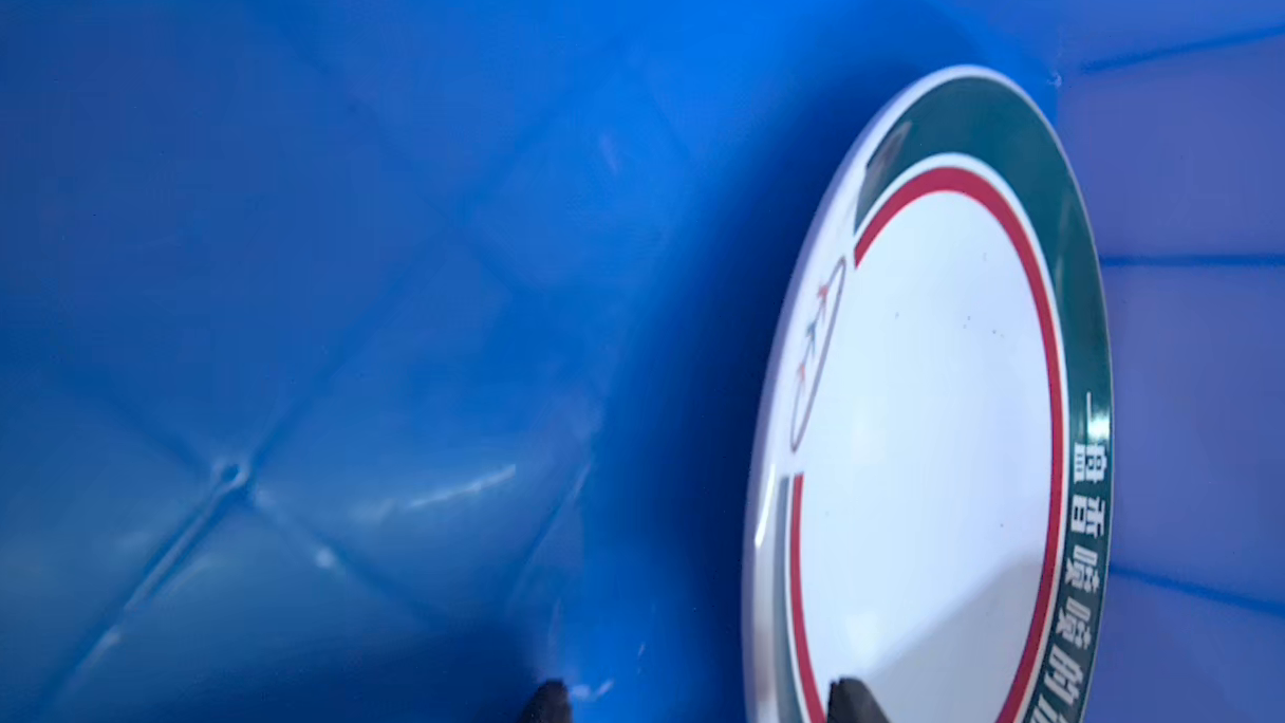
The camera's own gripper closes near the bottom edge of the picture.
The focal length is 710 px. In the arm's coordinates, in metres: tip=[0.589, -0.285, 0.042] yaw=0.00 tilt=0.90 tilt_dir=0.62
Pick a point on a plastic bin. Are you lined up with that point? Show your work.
Plastic bin: pixel (305, 62)
Spot straight below the gripper: (611, 670)
Error right in the picture ≈ -0.044 m
Error up in the picture ≈ 0.074 m
Picture right, in the arm's axes = (cos(yaw), sin(yaw)) = (cos(0.00), sin(0.00)) = (1.000, 0.000)
Picture up, in the arm's axes = (-sin(yaw), cos(yaw)) = (0.000, 1.000)
Move = error right × picture right + error up × picture up = -0.044 × (1.000, 0.000) + 0.074 × (0.000, 1.000) = (-0.044, 0.074) m
Target = tip + move = (0.589, -0.285) + (-0.044, 0.074) = (0.545, -0.211) m
Distance to move = √((-0.044)² + 0.074²) = 0.086 m
Lined up (within 0.02 m)? 0.086 ≥ 0.02, so no
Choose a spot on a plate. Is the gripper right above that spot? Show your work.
Plate: pixel (932, 449)
Spot straight below the gripper: (611, 670)
Error right in the picture ≈ 0.092 m
Error up in the picture ≈ 0.020 m
Picture right, in the arm's axes = (cos(yaw), sin(yaw)) = (cos(0.00), sin(0.00)) = (1.000, 0.000)
Picture up, in the arm's axes = (-sin(yaw), cos(yaw)) = (0.000, 1.000)
Move = error right × picture right + error up × picture up = 0.092 × (1.000, 0.000) + 0.020 × (0.000, 1.000) = (0.092, 0.020) m
Target = tip + move = (0.589, -0.285) + (0.092, 0.020) = (0.681, -0.265) m
Distance to move = √(0.092² + 0.020²) = 0.094 m
Lined up (within 0.02 m)? 0.094 ≥ 0.02, so no
